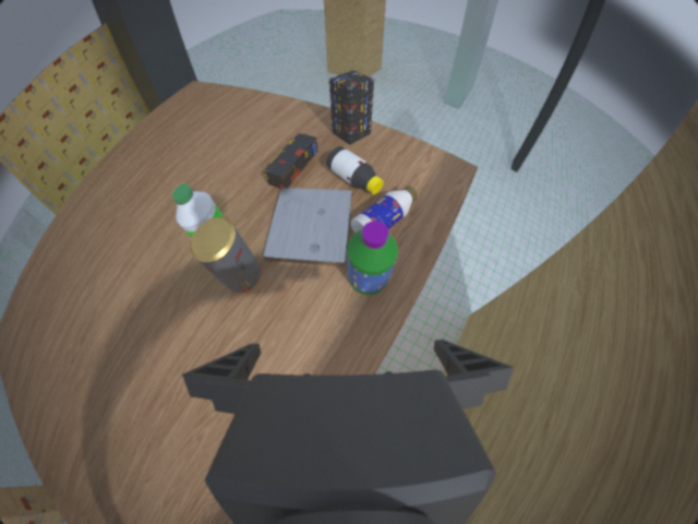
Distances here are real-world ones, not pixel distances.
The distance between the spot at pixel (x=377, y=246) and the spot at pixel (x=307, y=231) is 0.169 m.
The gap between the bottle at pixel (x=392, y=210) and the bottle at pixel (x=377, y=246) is 0.014 m.
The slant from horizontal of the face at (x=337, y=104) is 90 deg.
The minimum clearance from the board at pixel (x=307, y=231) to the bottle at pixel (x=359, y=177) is 0.010 m.
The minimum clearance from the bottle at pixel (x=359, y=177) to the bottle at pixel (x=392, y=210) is 0.023 m.
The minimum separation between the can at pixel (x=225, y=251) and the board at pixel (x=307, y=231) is 0.011 m.
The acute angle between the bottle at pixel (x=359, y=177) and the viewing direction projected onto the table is 44 deg.
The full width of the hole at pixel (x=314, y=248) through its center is 0.017 m.
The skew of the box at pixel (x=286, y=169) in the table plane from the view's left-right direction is 64 deg.
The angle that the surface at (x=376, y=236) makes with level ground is 1 deg.
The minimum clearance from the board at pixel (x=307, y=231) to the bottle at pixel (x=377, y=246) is 0.008 m.
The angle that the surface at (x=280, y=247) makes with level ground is 0 deg.
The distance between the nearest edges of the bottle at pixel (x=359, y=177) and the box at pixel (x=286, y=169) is 0.048 m.
